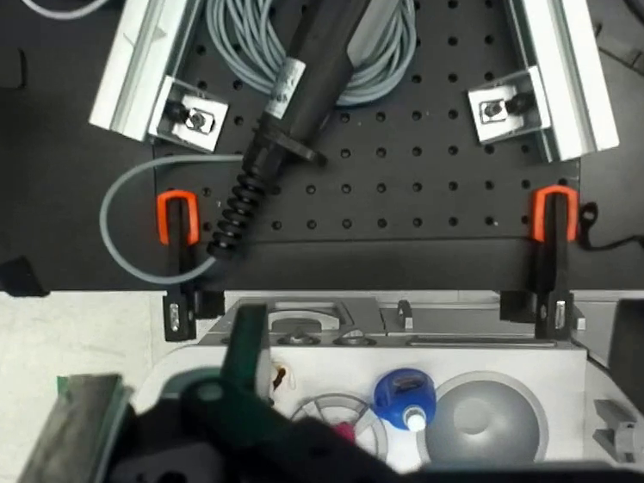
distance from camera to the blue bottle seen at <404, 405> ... 76.4 centimetres.
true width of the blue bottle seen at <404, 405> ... 7.8 centimetres.
